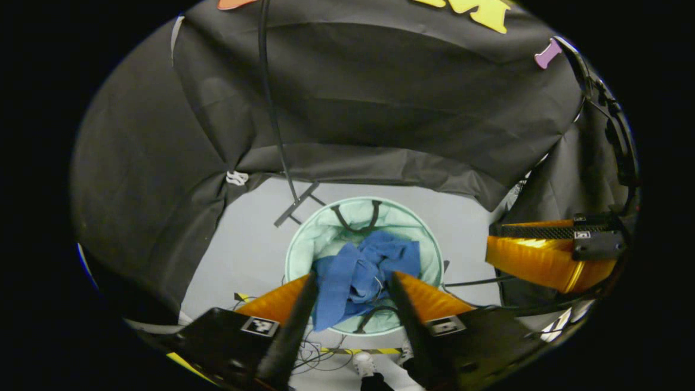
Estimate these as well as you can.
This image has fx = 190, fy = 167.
<question>Please tell me the depth of the surface at [443, 230] as seen from the camera. Use cm. Just the number.</question>
<answer>76.6</answer>
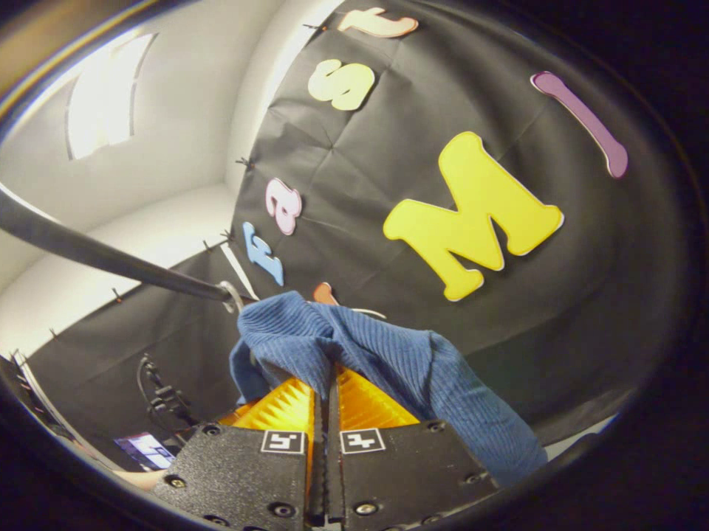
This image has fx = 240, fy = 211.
<question>Please tell me the depth of the surface at [437, 261] as seen from the camera. Use cm. Just the number.</question>
<answer>53.7</answer>
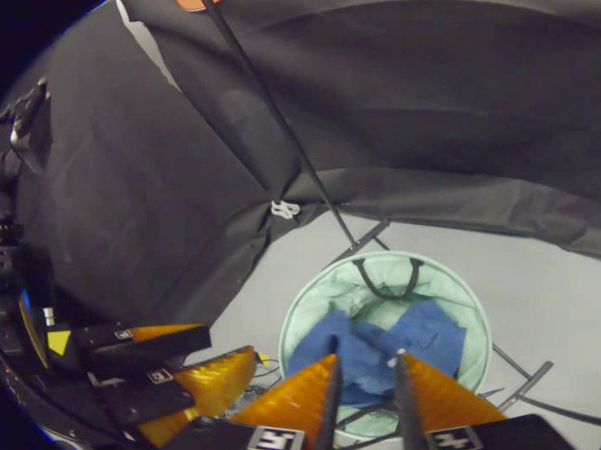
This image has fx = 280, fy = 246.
<question>Please tell me the depth of the floor located at [571, 314] as seen from the camera. Use cm. Just the number.</question>
<answer>38.5</answer>
